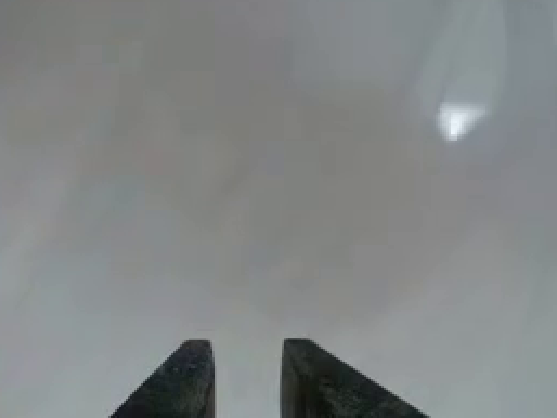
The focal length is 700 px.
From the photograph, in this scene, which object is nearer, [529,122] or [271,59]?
[529,122]

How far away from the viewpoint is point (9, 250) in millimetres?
275

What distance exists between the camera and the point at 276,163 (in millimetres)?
268

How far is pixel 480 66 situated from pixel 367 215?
70mm

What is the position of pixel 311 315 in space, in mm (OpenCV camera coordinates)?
(10, 36, 238)

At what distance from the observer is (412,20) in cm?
28.4

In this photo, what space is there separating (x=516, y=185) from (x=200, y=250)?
4.32 inches

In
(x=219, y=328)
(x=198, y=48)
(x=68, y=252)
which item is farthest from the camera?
(x=198, y=48)

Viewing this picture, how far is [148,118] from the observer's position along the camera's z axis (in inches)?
11.43

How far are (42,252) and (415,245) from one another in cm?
14.2

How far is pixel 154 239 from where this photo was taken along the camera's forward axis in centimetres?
26.4

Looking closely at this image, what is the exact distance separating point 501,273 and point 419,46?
0.095 m

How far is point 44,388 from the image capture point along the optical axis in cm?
24.4

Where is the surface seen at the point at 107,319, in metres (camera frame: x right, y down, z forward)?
(-0.063, 0.041, 0.252)

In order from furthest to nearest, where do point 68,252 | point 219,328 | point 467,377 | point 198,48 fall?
point 198,48, point 68,252, point 219,328, point 467,377

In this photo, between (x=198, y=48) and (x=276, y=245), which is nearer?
(x=276, y=245)

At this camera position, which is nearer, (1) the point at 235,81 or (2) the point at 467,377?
(2) the point at 467,377

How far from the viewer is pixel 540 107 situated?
10.08 inches

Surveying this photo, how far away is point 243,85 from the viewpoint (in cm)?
28.7

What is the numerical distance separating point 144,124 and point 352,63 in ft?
0.283

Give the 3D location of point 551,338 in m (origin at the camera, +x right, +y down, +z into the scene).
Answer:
(0.081, 0.039, 0.220)

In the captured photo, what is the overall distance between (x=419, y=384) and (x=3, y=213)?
0.179 m

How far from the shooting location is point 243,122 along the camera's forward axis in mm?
279
